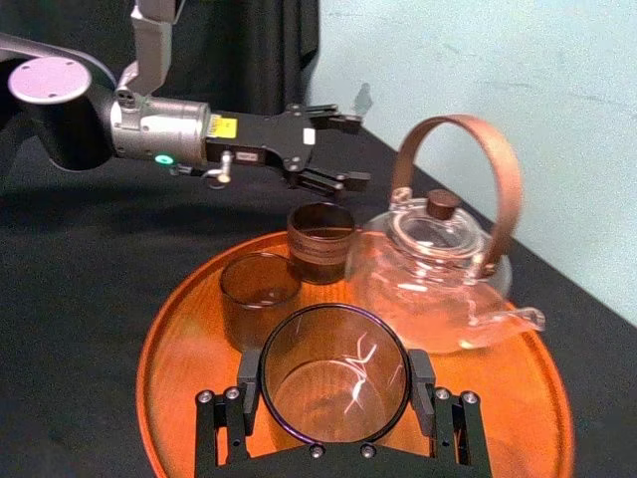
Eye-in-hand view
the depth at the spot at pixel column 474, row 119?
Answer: 274 mm
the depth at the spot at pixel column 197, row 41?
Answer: 857 mm
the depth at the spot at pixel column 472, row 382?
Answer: 314 mm
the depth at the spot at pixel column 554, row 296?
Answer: 412 mm
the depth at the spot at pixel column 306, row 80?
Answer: 1055 mm
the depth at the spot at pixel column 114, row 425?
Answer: 271 mm
